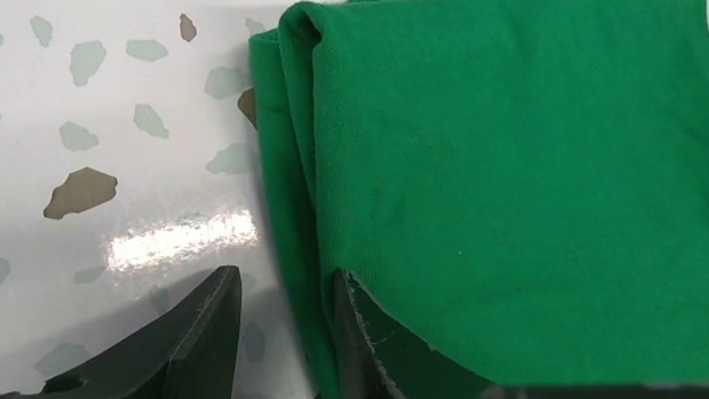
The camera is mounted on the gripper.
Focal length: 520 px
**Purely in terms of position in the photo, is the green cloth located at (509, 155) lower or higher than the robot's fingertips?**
higher

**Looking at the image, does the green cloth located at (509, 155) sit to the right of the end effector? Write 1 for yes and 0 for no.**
1

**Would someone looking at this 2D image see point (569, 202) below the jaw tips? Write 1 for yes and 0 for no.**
0

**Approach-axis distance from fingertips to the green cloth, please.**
5.6 centimetres

